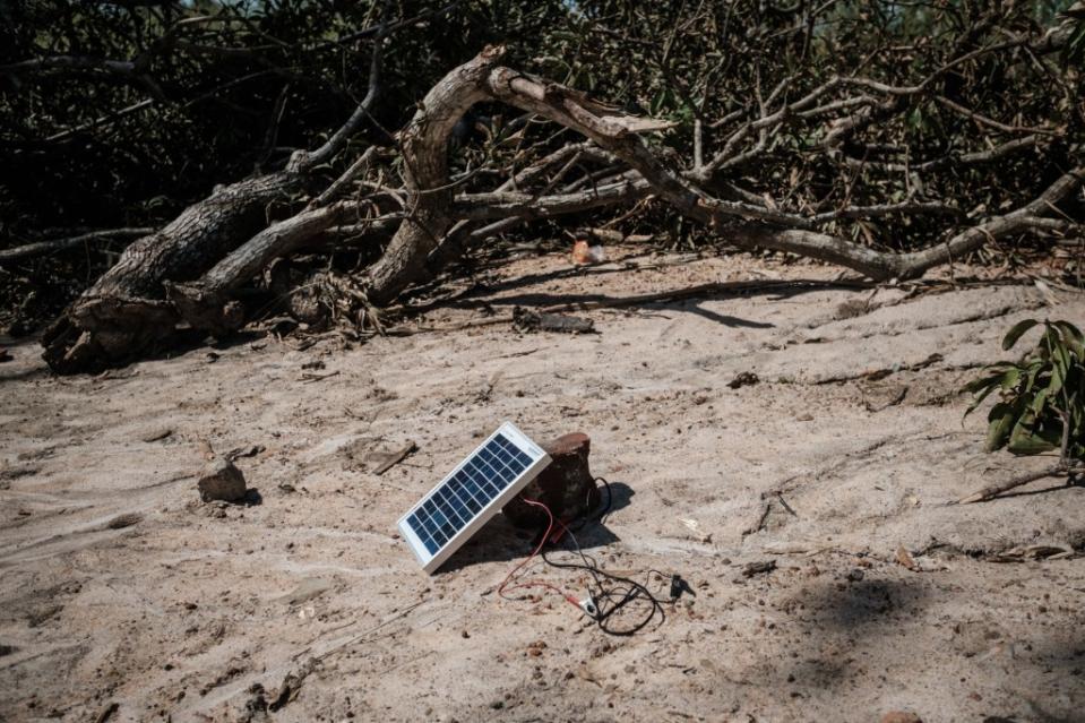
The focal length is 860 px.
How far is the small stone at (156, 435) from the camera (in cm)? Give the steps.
Edges: (142, 441), (174, 429)
True span ≈ 15.2 cm
Apparent span = √((174 − 142)² + (441 − 429)²) = 34 px
Distance from the camera = focal length × true span ÷ apparent span = 860 × 15.2 ÷ 34 = 384.5 cm
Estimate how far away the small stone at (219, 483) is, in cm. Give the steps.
Edges: (196, 484), (246, 484)
True span ≈ 18.4 cm
Apparent span = 246 − 196 = 50 px
Distance from the camera = focal length × true span ÷ apparent span = 860 × 18.4 ÷ 50 = 316.5 cm
